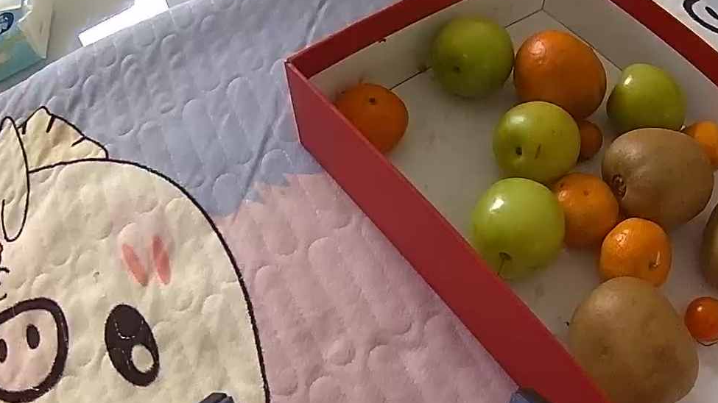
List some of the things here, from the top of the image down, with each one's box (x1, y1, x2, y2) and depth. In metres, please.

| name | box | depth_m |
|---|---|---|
| green apple | [430, 17, 515, 98] | 0.287 |
| orange fruit | [513, 30, 607, 122] | 0.276 |
| green apple | [607, 63, 686, 132] | 0.276 |
| orange fruit | [335, 82, 409, 154] | 0.282 |
| green apple | [493, 101, 580, 185] | 0.265 |
| orange fruit | [578, 120, 604, 161] | 0.291 |
| brown kiwi | [602, 128, 714, 228] | 0.251 |
| orange fruit | [553, 173, 620, 248] | 0.259 |
| green apple | [471, 177, 565, 279] | 0.245 |
| orange fruit | [599, 218, 672, 287] | 0.244 |

